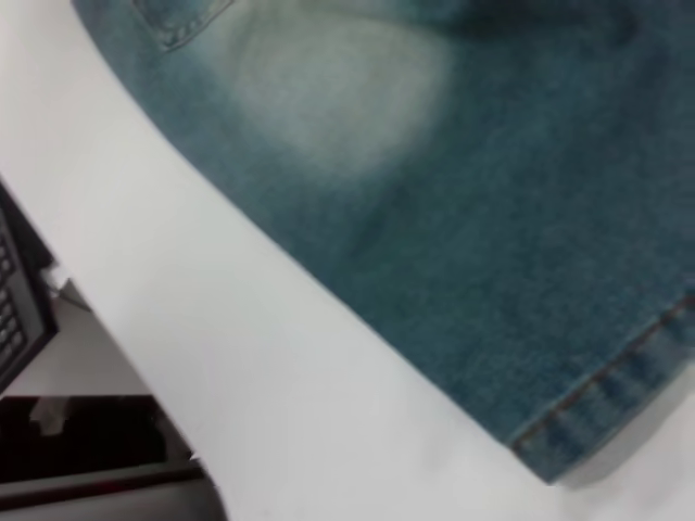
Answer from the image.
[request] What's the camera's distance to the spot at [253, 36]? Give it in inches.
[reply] 12.3 inches
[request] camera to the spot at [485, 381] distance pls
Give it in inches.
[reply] 9.0 inches
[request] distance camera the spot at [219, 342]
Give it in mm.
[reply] 298 millimeters
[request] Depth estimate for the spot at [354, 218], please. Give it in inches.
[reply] 10.6 inches
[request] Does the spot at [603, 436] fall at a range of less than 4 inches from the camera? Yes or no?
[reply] No
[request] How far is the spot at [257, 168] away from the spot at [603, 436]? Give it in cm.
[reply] 18.2 centimeters
